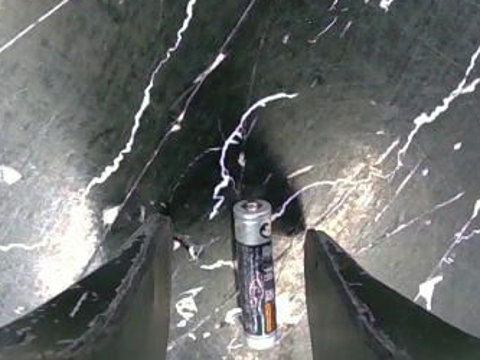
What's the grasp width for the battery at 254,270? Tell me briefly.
The battery at 254,270 is approximately 10 millimetres in width.
